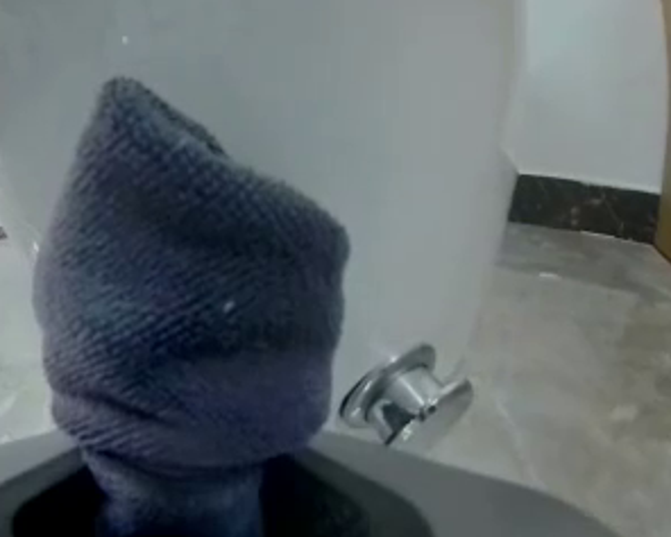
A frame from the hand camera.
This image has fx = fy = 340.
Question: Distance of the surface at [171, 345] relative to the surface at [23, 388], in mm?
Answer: About 282 mm.

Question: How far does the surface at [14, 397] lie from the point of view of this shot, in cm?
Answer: About 18.5 cm.

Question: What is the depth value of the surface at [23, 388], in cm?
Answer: About 19.7 cm.

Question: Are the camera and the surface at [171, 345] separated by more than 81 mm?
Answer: No.

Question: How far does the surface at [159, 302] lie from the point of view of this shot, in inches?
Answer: About 1.9 in.

